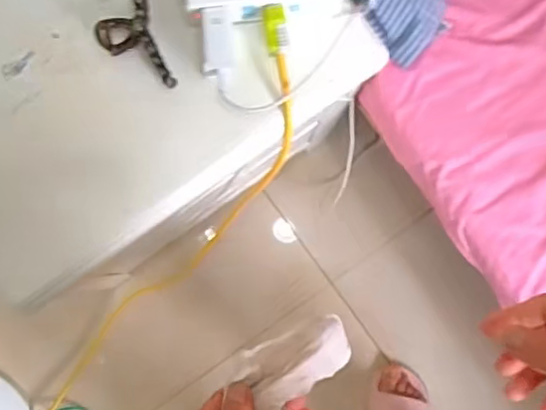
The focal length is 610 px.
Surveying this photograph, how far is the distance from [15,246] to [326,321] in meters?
0.345

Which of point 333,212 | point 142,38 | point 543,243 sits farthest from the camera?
point 333,212

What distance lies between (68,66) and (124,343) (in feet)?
1.904

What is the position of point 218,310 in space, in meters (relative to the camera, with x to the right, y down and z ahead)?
(-0.100, 0.192, 1.101)

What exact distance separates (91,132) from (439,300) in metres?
0.688

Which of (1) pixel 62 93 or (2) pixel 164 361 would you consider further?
(2) pixel 164 361

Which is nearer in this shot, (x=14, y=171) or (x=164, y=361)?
(x=14, y=171)

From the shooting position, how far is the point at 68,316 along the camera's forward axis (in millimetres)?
1099

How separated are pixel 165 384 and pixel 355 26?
0.743m

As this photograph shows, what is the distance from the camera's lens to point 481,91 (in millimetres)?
746

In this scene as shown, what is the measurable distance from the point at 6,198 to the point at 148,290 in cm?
47.2

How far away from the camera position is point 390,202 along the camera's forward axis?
3.515 ft

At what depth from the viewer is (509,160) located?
2.445ft

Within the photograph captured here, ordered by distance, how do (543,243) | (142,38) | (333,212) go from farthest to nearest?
1. (333,212)
2. (543,243)
3. (142,38)

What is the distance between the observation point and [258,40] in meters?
0.645

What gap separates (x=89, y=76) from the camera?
2.093 ft

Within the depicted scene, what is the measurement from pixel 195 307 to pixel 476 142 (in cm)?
57.3

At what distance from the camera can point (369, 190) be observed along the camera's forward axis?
1.068 metres

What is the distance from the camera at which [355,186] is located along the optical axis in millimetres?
1062

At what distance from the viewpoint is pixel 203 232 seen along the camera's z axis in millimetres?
1066

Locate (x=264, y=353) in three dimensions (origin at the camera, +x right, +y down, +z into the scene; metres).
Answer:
(-0.007, 0.107, 0.439)

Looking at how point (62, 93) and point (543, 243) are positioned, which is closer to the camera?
point (62, 93)

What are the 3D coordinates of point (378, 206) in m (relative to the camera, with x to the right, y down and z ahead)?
(0.180, 0.004, 1.072)
